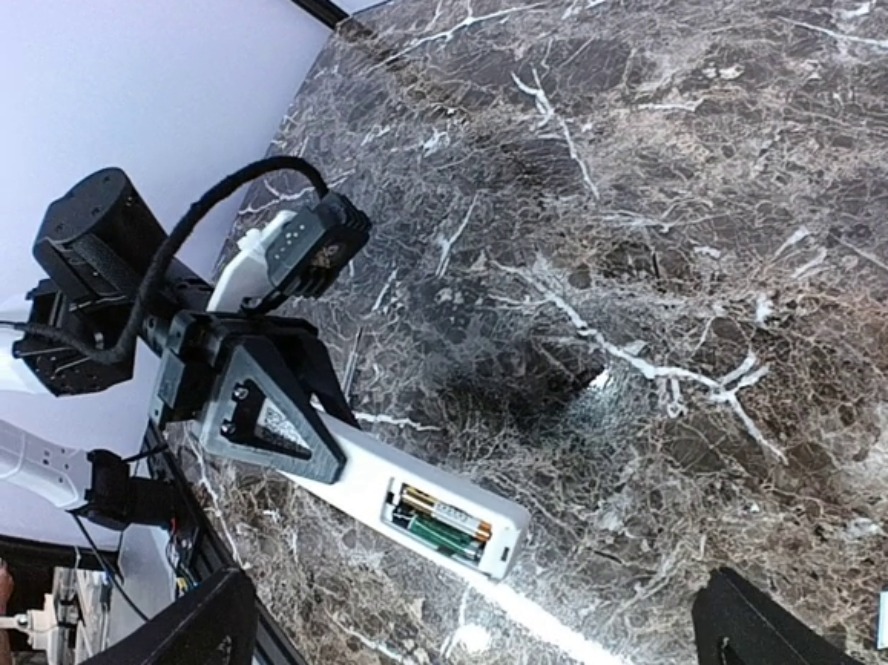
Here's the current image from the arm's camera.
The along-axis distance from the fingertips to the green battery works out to 10 cm.
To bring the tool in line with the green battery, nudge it left.
